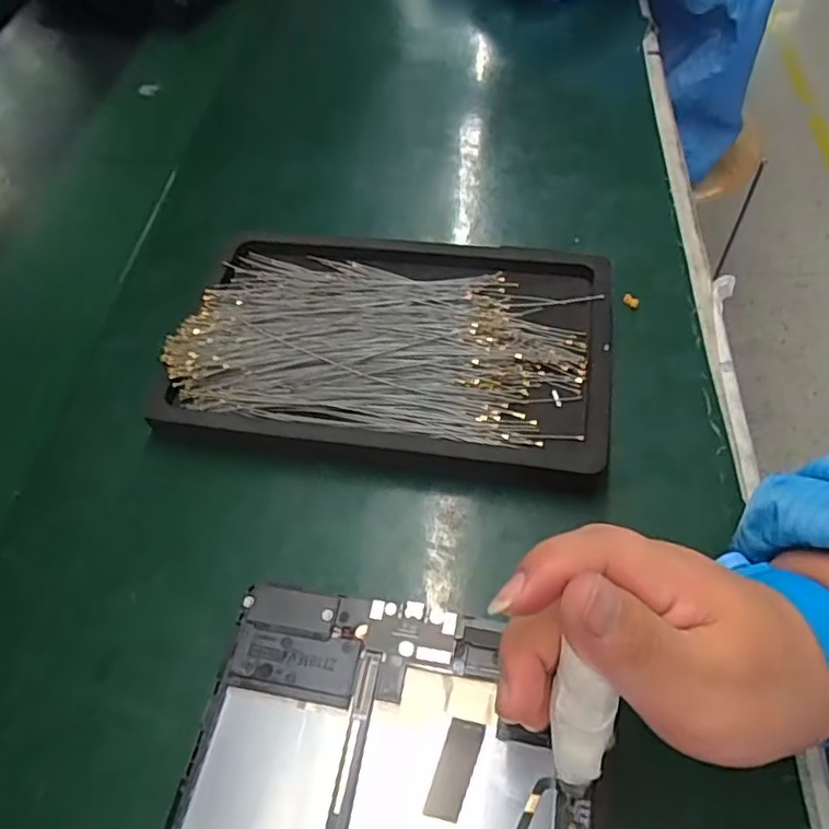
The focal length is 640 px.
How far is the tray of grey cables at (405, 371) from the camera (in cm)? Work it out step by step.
Edges: (167, 335), (610, 383)
Actual size: about 25.4 cm
Size in the image = sqrt((610 - 167)^2 + (383 - 335)^2) = 446 px
Depth = focal length * actual size / size in the image = 640 * 25.4 / 446 = 36.4 cm
